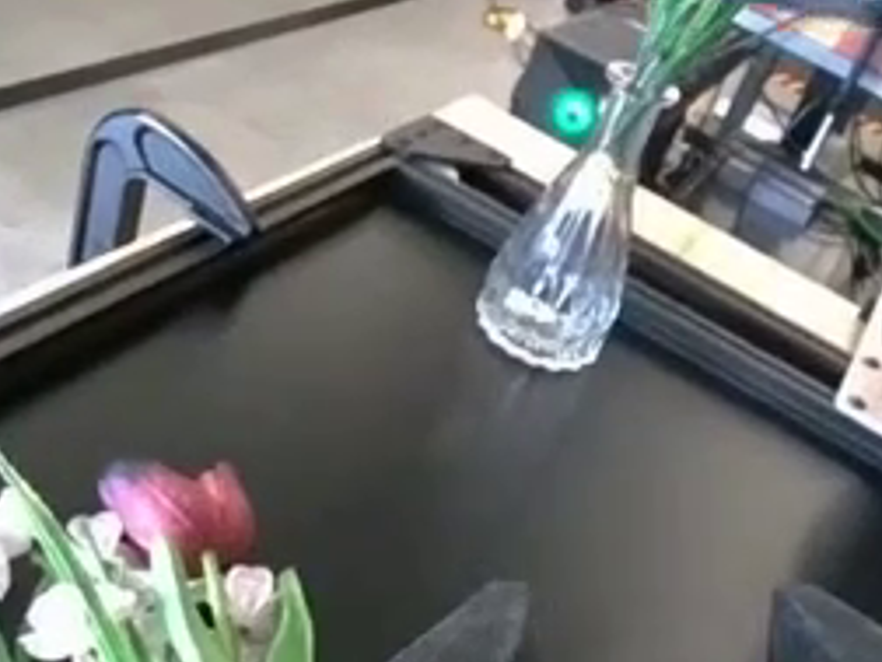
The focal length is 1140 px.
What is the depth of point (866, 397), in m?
0.627
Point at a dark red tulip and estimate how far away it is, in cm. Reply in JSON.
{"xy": [176, 509], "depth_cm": 37.1}
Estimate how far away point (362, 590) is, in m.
0.419
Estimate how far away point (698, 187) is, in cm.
255.4
